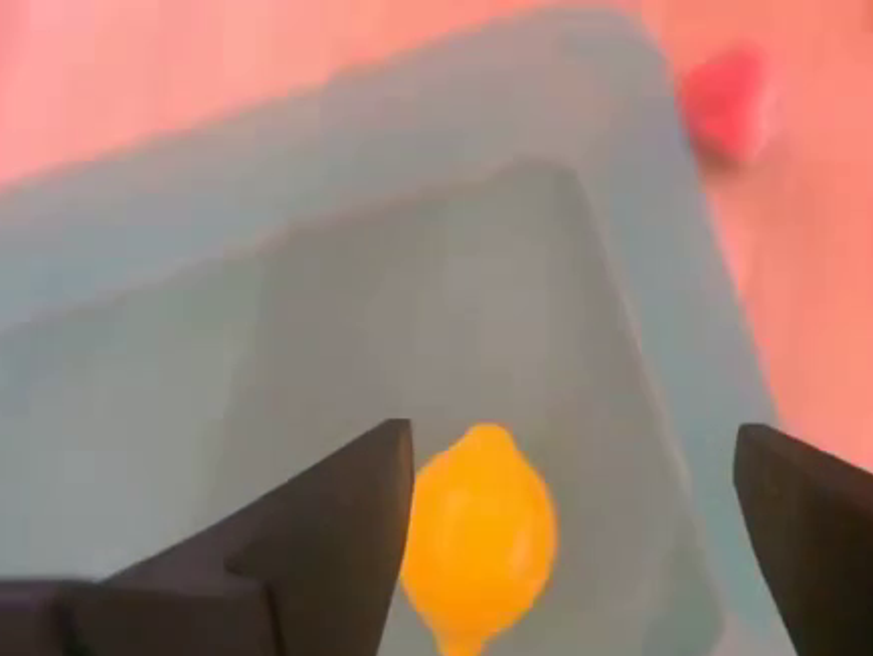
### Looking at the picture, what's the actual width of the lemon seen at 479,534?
~4.3cm

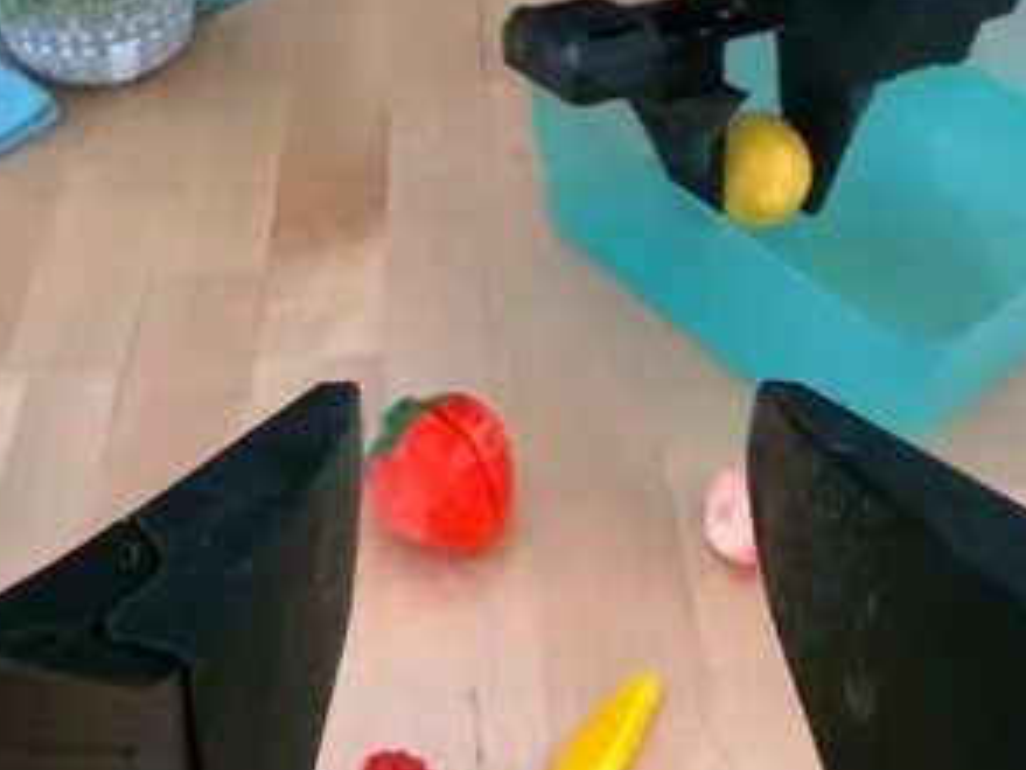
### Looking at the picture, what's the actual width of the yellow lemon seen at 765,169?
~3.2cm

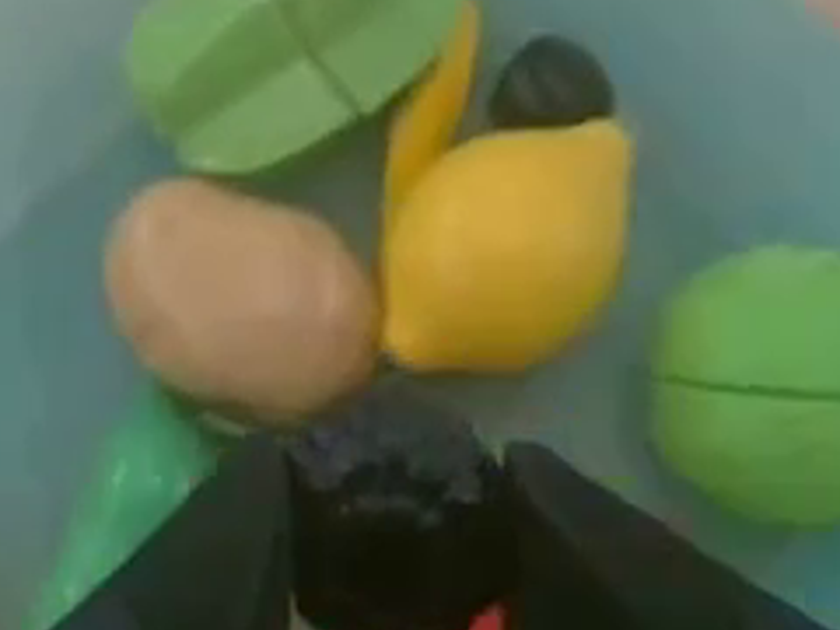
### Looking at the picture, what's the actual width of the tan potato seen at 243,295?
~5.6cm

